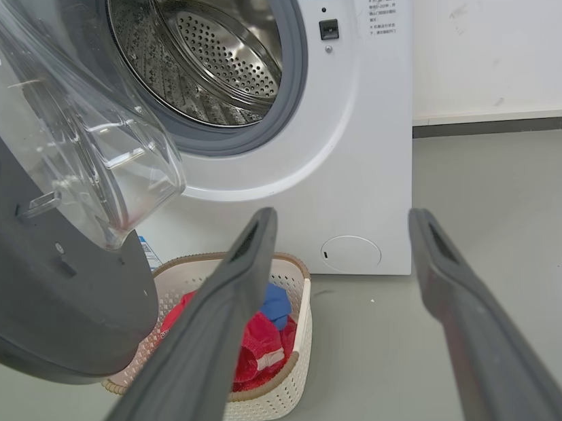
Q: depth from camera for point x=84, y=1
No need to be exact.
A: 48 cm from the camera.
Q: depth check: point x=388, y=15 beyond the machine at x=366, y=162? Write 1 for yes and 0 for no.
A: 0
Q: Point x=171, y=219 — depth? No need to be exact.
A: Maybe 68 cm.
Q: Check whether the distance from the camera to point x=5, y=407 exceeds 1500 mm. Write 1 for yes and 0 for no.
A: 0
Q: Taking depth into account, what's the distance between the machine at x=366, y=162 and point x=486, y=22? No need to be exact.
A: That's roughly 67 cm.
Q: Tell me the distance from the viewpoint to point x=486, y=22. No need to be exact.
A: Close to 79 cm.
